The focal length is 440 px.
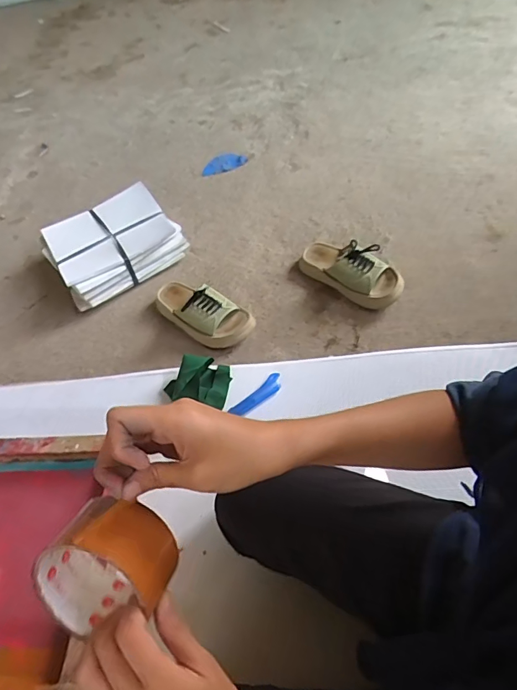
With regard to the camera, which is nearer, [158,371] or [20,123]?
[158,371]

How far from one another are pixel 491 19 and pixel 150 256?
2157 mm

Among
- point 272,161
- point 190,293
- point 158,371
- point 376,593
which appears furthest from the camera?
point 272,161

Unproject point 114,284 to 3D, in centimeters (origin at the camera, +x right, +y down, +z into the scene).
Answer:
(-32.7, -13.6, 100.2)

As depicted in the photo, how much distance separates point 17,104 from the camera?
1684 millimetres

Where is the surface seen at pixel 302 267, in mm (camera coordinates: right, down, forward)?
(100, -175, 1002)

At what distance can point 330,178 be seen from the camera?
1.199 m

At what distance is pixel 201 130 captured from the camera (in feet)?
4.730

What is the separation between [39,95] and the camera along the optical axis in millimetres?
1703

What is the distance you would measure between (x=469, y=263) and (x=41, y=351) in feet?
3.180

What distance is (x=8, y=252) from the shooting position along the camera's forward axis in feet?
3.838

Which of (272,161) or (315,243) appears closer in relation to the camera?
(315,243)

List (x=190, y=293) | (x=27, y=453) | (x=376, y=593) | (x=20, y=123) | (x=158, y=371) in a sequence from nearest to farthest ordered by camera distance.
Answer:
(x=376, y=593) < (x=27, y=453) < (x=158, y=371) < (x=190, y=293) < (x=20, y=123)

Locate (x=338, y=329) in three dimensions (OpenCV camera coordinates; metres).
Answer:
(0.164, -0.031, 0.906)

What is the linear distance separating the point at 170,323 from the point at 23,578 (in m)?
0.520

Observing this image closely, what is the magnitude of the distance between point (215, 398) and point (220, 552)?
0.831 ft

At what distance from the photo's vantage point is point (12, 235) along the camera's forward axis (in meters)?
1.217

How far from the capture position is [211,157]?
1.319 metres

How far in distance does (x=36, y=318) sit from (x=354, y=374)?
0.683m

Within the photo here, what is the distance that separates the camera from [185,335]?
931mm

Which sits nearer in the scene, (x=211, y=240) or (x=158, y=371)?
(x=158, y=371)

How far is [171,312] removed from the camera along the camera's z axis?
937 millimetres

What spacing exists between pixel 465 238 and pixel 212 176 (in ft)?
2.327
